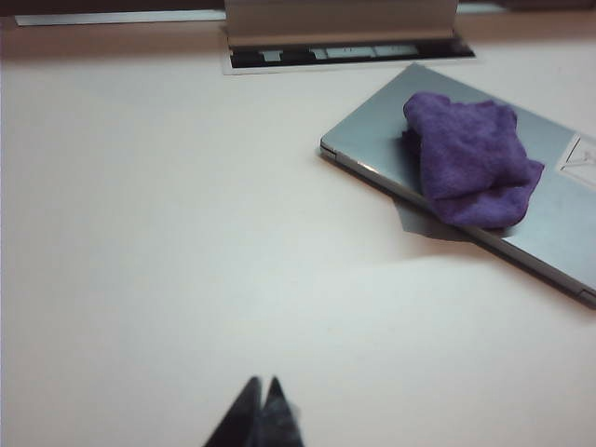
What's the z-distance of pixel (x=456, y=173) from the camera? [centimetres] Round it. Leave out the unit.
40
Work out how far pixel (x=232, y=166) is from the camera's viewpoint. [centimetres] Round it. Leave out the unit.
48
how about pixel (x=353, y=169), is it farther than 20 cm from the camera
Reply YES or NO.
YES
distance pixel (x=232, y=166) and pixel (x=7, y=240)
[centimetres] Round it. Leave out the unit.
23
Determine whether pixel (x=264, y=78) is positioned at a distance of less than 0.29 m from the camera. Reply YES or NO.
NO
